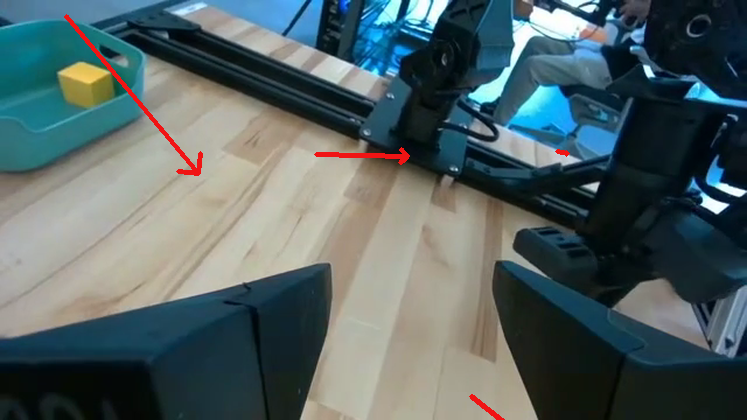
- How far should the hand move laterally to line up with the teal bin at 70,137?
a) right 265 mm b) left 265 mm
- b
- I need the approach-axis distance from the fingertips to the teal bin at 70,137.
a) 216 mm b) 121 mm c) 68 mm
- a
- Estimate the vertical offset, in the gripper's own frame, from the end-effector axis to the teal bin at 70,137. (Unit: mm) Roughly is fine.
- up 10 mm
